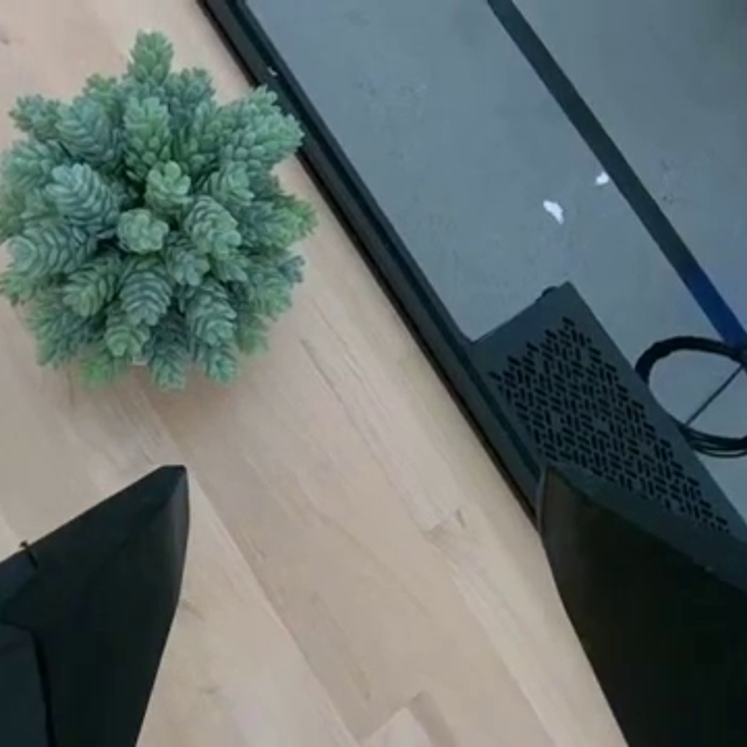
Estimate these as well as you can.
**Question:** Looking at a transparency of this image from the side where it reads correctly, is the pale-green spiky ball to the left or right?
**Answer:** Left.

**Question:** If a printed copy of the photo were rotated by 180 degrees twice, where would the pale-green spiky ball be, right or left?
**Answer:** Left.

